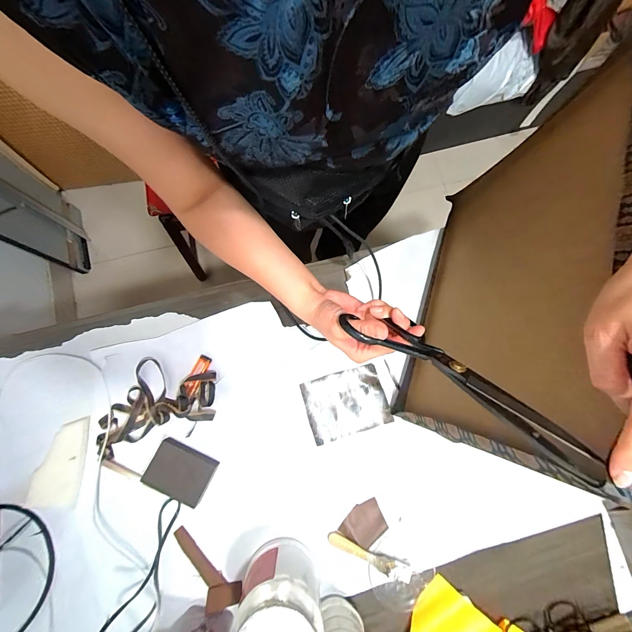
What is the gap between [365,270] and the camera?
0.58 meters

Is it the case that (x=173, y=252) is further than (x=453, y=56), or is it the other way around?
(x=173, y=252)

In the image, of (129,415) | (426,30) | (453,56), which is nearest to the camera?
(426,30)

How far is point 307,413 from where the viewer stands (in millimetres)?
528

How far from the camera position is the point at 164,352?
0.54m

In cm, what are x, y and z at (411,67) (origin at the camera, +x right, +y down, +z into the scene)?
(6.4, -16.8, 20.5)

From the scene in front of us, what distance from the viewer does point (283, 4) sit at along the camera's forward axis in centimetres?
14.8

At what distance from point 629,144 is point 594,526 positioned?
0.59m

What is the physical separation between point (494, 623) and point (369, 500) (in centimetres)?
25.6

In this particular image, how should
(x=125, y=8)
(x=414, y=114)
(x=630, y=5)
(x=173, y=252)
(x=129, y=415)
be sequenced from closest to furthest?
(x=125, y=8), (x=414, y=114), (x=129, y=415), (x=630, y=5), (x=173, y=252)

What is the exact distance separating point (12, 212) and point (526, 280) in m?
1.45

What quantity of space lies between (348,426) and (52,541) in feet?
1.64

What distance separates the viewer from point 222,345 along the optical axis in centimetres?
54.9

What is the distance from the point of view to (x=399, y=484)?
0.51 meters

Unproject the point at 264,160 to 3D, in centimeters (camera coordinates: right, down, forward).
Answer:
(-4.8, -14.4, 28.1)

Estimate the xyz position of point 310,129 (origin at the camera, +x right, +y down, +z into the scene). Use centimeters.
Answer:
(-0.4, -13.9, 22.6)

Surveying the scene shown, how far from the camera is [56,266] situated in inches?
49.09

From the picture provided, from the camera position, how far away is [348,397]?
1.773 feet

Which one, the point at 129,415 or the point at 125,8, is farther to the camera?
the point at 129,415

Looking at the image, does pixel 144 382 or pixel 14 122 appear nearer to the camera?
pixel 144 382

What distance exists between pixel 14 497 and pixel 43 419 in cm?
11.9

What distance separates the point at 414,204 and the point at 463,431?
4.377 feet

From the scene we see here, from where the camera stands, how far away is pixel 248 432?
20.46 inches
